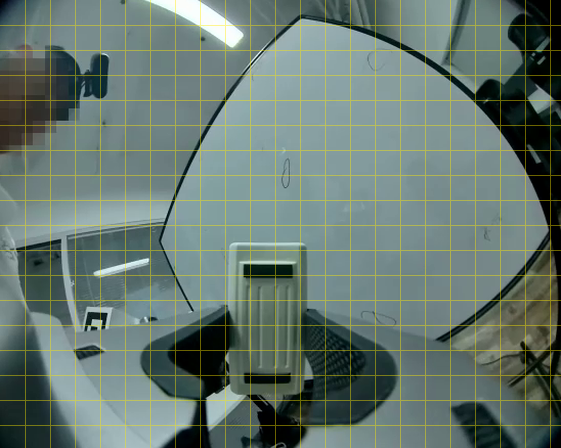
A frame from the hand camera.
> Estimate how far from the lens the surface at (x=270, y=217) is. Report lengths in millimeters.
380 mm
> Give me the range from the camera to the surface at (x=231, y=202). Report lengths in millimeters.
438 mm
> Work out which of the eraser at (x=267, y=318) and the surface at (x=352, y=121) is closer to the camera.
the eraser at (x=267, y=318)
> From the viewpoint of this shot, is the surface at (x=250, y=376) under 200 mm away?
yes
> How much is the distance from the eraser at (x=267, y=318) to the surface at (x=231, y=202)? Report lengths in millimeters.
391 mm
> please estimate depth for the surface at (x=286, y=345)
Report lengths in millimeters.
92 mm
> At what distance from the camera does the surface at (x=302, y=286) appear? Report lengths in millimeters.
102 mm
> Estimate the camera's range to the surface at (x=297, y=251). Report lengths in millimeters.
107 mm
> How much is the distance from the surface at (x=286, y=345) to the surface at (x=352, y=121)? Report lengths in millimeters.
376 mm
